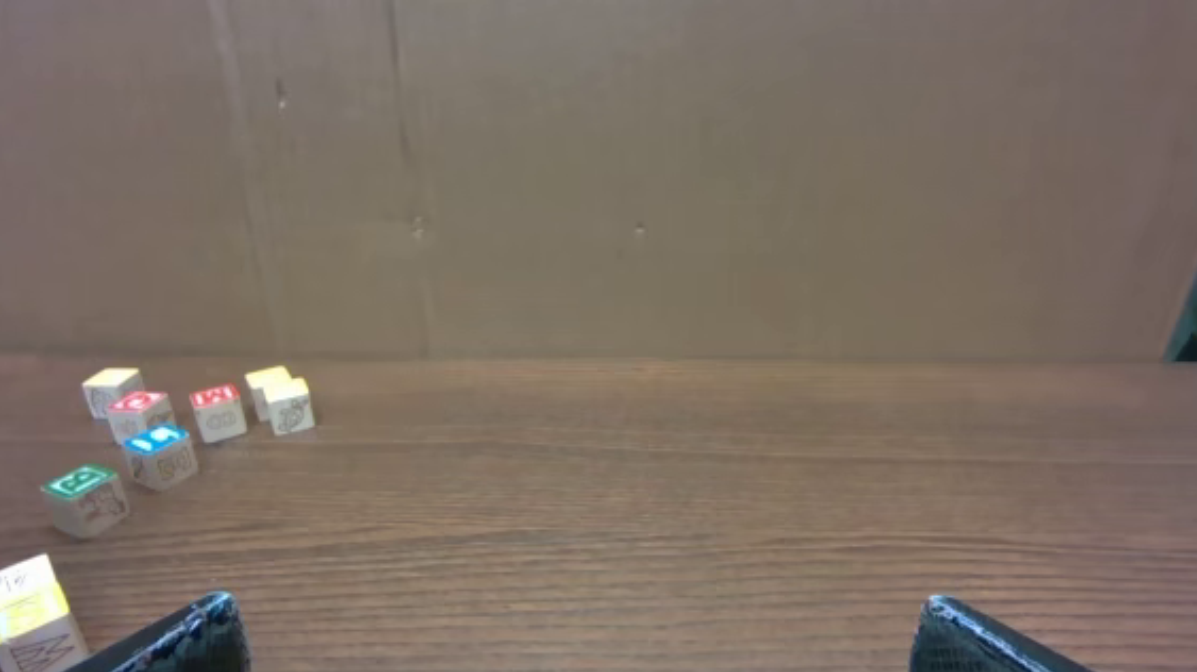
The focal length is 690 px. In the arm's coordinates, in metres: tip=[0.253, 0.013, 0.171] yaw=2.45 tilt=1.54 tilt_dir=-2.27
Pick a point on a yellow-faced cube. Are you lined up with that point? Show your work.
Yellow-faced cube: at (22, 617)
Spot straight below the gripper: below the image
Error right in the image: about -0.251 m
Error up in the image: about 0.158 m
Image right, in the arm's axes = (cos(yaw), sin(yaw)) = (cos(2.45), sin(2.45)) = (-0.770, 0.638)
Image up, in the arm's axes = (-sin(yaw), cos(yaw)) = (-0.638, -0.770)
Move = error right * image right + error up * image up = -0.251 * (-0.770, 0.638) + 0.158 * (-0.638, -0.770) = (0.092, -0.282) m
Goal = tip + move = (0.253, 0.013) + (0.092, -0.282) = (0.345, -0.269) m
Length of the move = sqrt(0.092^2 + (-0.282)^2) = 0.297 m
Lined up (within 0.02 m)? 0.297 >= 0.02, so no
